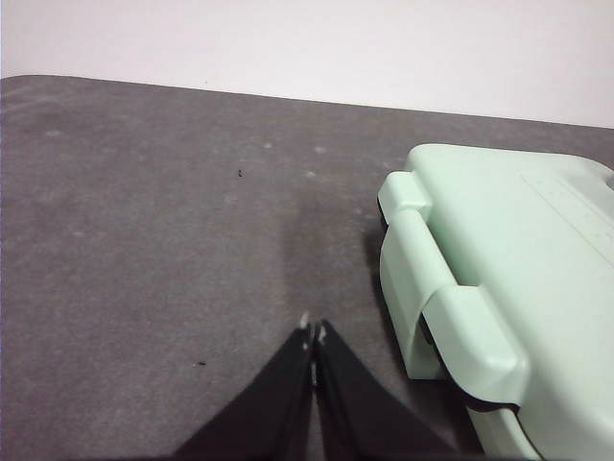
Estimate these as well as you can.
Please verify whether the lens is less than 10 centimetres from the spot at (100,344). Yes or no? no
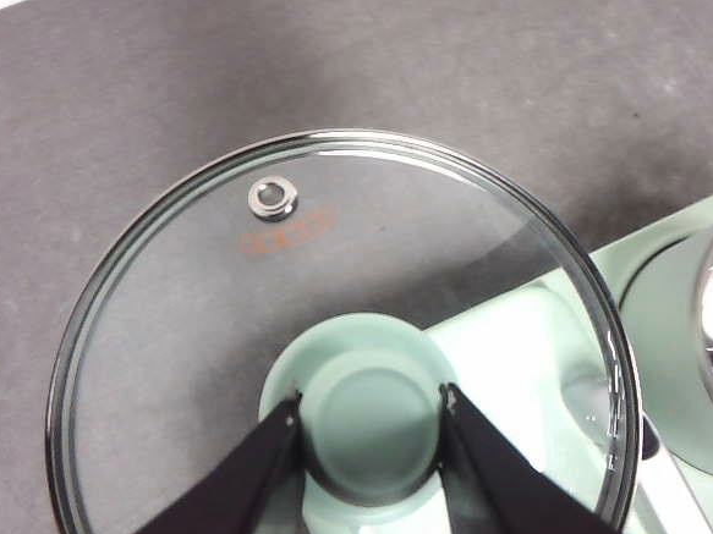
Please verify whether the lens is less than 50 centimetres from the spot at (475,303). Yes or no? yes
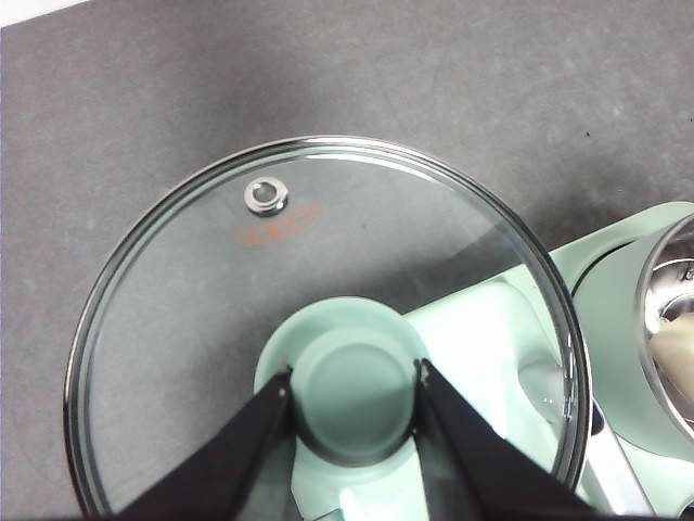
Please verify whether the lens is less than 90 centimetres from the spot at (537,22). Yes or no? yes
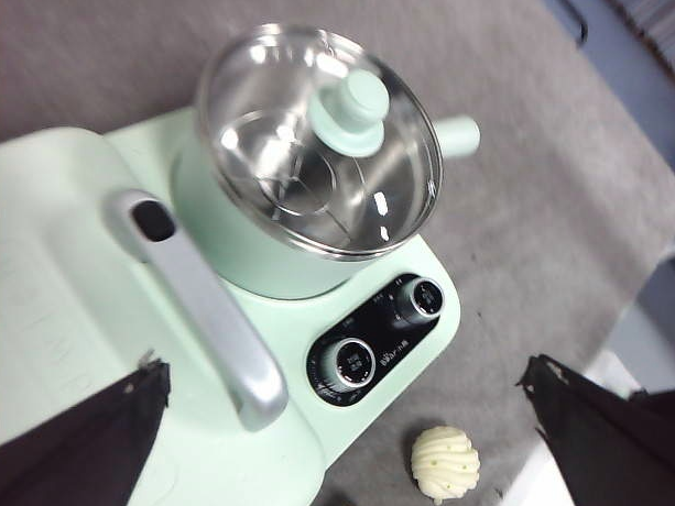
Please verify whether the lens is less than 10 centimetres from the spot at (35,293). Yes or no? no
